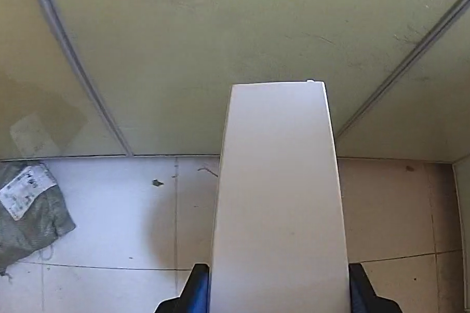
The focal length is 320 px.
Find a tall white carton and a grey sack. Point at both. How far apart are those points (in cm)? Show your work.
Tall white carton: at (279, 221), depth ≈ 12.2 cm
Grey sack: at (9, 216), depth ≈ 42.3 cm
Difference in the image plane ≈ 48.8 cm
Depth difference = 42.3 − 12.2 = 30.1 cm
Total distance = √(difference in the image plane² + depth difference²) = √(48.8² + 30.1²) = 57.3 cm
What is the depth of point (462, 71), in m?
0.304
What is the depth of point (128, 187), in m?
0.556
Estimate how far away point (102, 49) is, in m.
0.241
